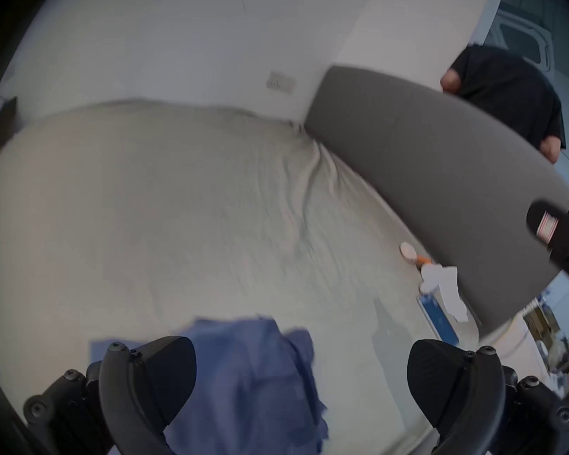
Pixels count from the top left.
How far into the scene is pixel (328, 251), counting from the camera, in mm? The camera is 392mm from pixel (328, 251).
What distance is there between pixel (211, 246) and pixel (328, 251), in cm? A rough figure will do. About 22cm, straight-line.
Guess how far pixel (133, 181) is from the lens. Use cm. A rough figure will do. 35cm from the camera.
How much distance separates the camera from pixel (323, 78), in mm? 1048mm.
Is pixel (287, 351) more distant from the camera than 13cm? Yes
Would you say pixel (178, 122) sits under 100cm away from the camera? Yes
